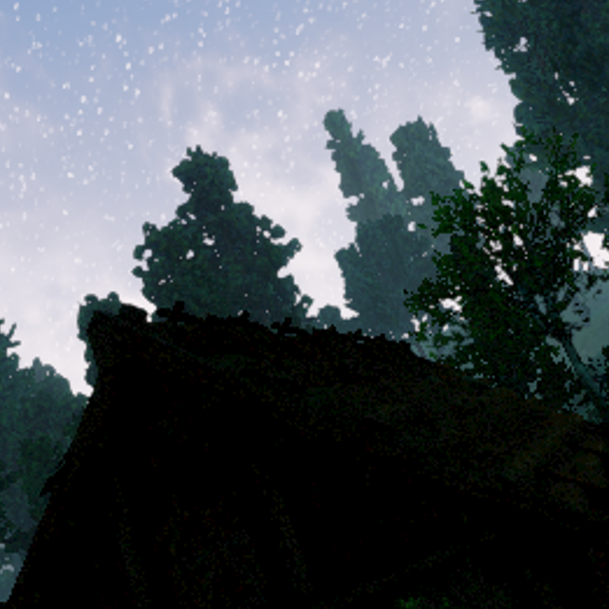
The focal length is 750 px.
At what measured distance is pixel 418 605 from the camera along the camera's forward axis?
858cm

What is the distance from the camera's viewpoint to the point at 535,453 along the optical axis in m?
10.7

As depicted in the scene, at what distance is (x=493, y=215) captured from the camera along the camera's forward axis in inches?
1506

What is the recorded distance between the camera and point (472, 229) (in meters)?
39.7

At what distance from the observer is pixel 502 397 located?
1740cm
